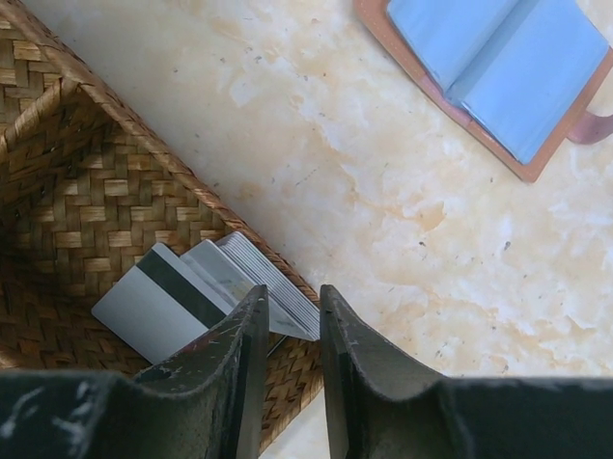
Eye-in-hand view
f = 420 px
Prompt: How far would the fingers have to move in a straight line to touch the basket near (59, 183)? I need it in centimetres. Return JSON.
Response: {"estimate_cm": 14.9}

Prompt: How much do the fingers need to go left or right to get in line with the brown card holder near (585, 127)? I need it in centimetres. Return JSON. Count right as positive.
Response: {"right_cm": 18.5}

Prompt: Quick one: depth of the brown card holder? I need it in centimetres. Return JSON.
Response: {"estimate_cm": 26.7}

